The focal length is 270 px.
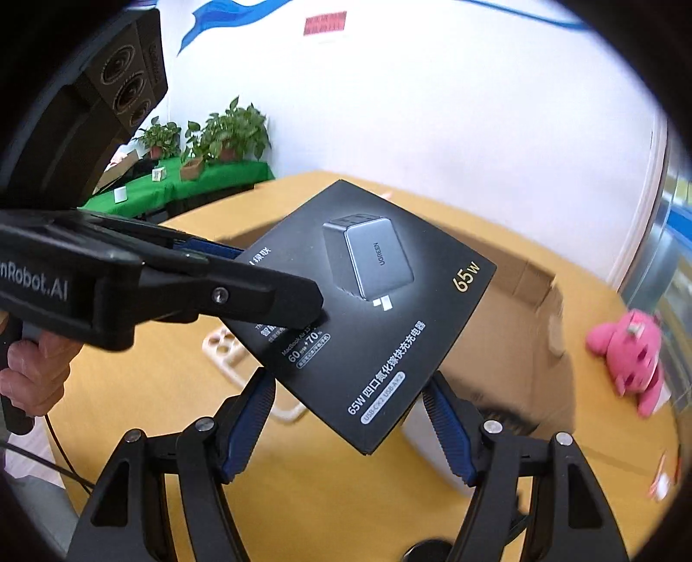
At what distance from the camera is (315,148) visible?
3.526 feet

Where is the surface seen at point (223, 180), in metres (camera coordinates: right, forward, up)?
(-0.591, 1.076, 0.563)

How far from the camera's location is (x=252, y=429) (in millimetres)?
79

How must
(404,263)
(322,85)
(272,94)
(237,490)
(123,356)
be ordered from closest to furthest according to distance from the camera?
1. (404,263)
2. (237,490)
3. (123,356)
4. (322,85)
5. (272,94)

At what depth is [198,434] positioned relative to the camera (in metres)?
0.064

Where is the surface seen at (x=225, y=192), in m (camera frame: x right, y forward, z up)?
(-0.616, 1.163, 0.538)

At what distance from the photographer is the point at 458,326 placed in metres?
0.091

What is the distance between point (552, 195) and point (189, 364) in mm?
1078

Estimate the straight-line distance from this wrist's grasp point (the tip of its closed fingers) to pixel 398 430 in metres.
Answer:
0.153

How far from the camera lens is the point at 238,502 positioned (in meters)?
0.163

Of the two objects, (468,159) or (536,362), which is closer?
(536,362)

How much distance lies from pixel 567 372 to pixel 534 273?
256 millimetres

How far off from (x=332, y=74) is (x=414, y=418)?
124.2 centimetres

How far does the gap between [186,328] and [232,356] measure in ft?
0.312

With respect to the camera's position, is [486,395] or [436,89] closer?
[486,395]

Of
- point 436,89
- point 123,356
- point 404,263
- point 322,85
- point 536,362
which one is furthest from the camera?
point 322,85

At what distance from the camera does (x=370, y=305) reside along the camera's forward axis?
0.305 ft

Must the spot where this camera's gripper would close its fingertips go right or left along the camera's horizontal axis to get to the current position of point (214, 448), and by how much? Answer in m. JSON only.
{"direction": "left", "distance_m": 0.041}

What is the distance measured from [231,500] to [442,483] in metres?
0.192

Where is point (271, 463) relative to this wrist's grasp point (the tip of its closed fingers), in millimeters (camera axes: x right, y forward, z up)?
(-70, 70, -110)

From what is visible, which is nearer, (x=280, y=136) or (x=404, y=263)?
(x=404, y=263)

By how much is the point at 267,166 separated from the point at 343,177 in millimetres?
505

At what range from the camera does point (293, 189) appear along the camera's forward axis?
0.811 meters

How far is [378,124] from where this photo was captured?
883mm

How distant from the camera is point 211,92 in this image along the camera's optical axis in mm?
1168

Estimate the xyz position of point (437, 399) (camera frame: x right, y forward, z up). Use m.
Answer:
(0.033, 0.091, -0.037)

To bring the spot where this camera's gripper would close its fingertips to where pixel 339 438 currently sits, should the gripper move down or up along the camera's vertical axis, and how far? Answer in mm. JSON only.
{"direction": "down", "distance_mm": 95}
